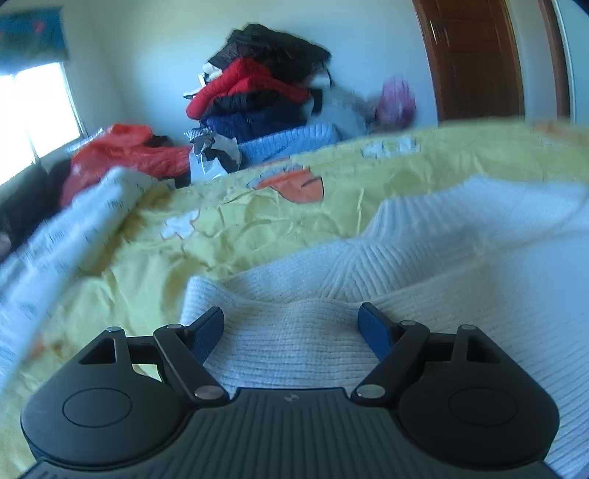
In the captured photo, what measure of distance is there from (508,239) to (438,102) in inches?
83.11

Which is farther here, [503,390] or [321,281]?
[321,281]

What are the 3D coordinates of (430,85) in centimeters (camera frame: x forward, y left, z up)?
(163.9, -107.6, 121.7)

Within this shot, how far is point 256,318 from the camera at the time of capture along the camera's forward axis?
161 millimetres

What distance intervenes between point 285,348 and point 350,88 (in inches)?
82.73

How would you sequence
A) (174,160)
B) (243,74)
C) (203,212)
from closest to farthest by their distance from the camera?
(203,212) < (174,160) < (243,74)

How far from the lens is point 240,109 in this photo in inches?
49.75

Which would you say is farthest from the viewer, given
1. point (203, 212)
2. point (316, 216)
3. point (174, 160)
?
point (174, 160)

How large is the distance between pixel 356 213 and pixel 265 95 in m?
1.268

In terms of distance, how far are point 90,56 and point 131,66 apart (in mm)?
470

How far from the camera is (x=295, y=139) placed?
61.7 centimetres

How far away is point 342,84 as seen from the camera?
1.778 meters

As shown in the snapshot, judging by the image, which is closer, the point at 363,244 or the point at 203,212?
the point at 363,244

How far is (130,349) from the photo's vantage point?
0.078m

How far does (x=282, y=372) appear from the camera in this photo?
123 mm

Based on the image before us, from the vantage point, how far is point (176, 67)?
1.839 m

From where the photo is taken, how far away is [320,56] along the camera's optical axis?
1.617 m

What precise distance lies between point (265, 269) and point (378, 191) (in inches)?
6.06

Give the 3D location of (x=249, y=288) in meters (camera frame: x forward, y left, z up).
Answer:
(0.202, 0.030, -0.032)

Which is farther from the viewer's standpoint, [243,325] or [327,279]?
[327,279]

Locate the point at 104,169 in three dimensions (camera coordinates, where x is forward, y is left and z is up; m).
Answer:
(0.579, 0.482, 0.198)

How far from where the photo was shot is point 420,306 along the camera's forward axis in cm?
13.3

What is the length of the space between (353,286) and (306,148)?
482 mm
